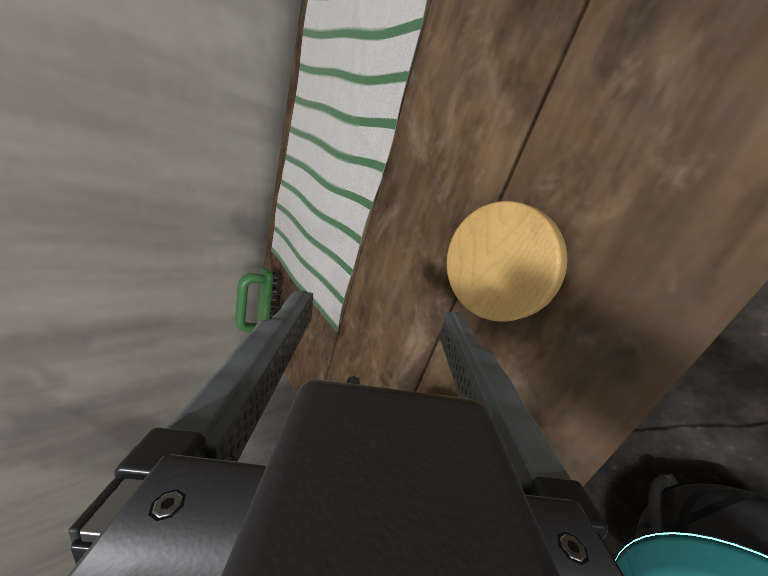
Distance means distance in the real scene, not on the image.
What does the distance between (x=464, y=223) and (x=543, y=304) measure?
3.76 inches

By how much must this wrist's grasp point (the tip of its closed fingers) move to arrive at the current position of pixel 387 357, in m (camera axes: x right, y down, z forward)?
(0.008, 0.077, 0.229)

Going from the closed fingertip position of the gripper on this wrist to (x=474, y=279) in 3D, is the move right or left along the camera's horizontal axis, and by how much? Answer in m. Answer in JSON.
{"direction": "right", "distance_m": 0.083}

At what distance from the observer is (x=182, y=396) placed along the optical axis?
0.773 m

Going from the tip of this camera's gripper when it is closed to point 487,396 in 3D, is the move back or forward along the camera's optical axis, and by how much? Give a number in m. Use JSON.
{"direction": "back", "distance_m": 0.066}

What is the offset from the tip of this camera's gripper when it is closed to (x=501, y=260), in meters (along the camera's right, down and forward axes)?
(0.100, -0.038, 0.078)

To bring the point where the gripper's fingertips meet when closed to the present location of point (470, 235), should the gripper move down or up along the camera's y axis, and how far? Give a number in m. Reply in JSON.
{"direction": "up", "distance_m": 0.062}

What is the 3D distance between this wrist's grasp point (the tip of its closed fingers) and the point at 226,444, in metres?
0.103

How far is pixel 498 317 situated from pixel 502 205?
0.301ft

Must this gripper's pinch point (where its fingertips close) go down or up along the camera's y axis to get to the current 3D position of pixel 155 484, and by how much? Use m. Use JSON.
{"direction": "down", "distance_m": 0.018}

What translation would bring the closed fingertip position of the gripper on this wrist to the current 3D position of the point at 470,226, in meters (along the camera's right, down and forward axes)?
(0.080, -0.070, 0.097)

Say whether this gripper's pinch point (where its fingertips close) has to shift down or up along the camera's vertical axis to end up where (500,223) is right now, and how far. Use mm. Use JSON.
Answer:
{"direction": "up", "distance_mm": 68}

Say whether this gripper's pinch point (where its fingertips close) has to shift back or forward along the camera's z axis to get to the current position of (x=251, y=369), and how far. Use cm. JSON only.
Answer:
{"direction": "back", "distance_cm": 7.2}

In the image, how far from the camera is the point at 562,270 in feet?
0.716

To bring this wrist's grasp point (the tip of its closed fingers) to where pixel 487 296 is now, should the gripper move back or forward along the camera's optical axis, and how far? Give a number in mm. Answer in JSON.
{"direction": "forward", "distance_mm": 89}

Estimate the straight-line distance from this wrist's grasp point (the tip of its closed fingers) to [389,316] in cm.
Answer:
22.3

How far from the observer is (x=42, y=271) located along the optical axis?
49.7 cm

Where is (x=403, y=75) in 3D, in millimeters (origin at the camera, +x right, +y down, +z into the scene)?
(23, -246, 347)

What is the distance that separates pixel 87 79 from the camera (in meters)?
0.428

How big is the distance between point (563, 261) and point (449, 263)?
9.5cm
